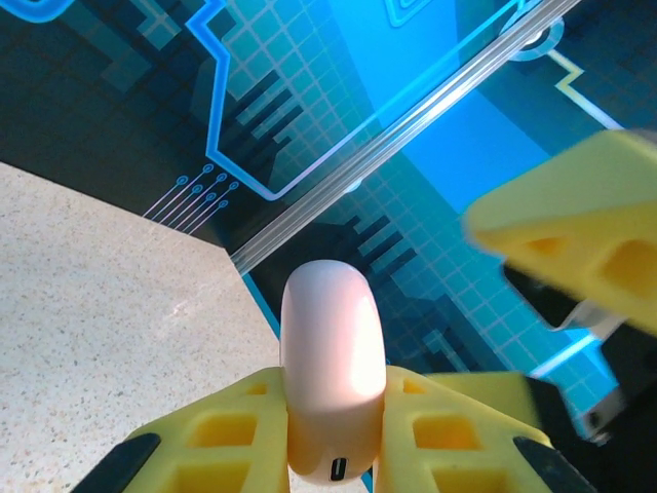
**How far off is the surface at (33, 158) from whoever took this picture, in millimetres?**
445 mm from the camera.

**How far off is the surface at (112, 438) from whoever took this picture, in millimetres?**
318 mm from the camera.

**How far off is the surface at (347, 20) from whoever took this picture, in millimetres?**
549 mm from the camera.

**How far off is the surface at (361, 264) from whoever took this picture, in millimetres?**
793 mm from the camera.

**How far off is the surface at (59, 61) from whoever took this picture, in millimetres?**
387 mm from the camera.

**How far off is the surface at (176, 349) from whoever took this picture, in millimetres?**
464 mm from the camera.

